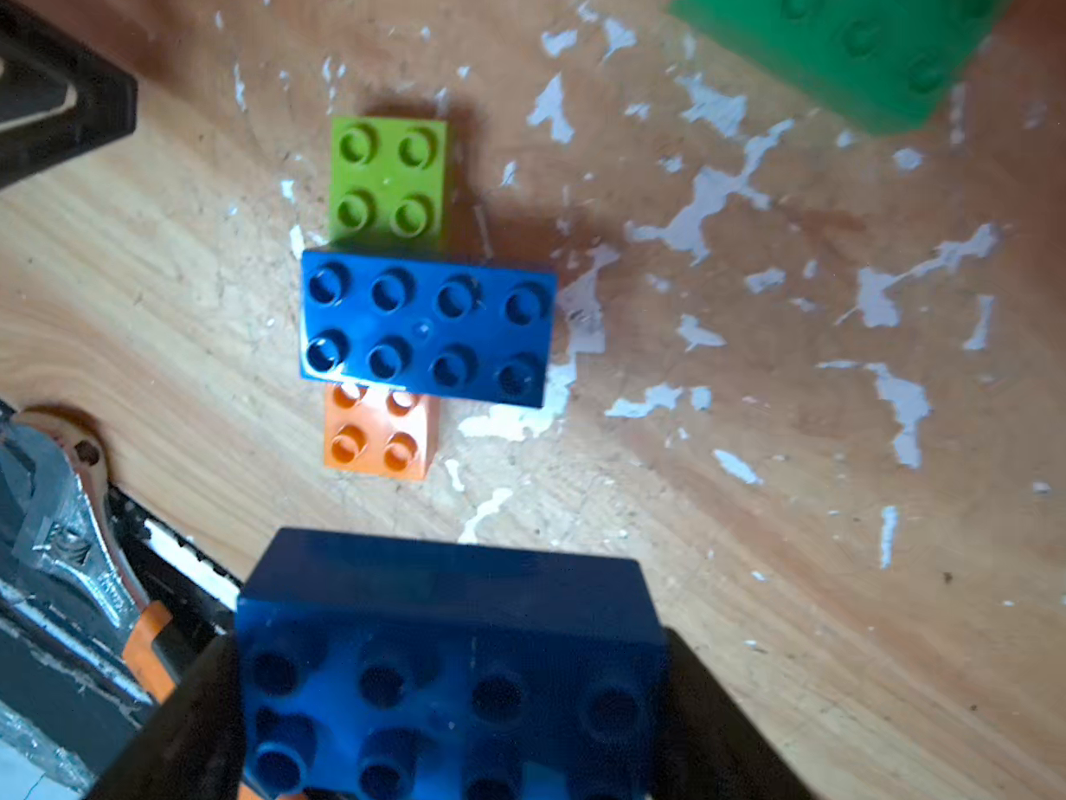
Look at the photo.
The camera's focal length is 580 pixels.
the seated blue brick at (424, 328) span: 63 mm.
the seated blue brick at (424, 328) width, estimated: 31 mm.
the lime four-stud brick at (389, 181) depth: 158 mm.
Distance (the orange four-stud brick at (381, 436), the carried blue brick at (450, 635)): 91 mm.
